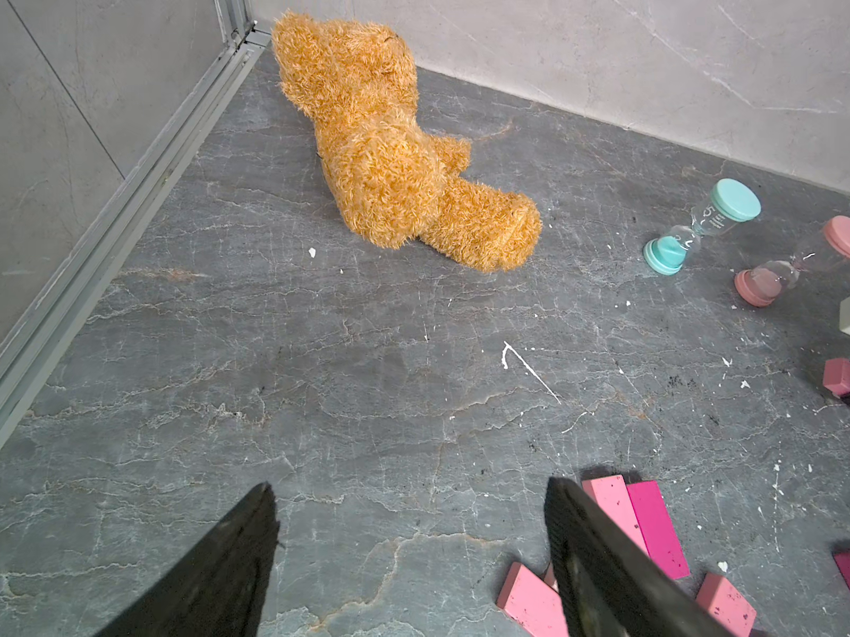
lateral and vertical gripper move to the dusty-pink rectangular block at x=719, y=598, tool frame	right 0.217 m, down 0.202 m
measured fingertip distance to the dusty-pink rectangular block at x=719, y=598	0.306 m
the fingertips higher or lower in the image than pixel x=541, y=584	higher
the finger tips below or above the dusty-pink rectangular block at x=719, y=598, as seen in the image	above
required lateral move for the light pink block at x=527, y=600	right
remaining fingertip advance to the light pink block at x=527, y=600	0.066 m
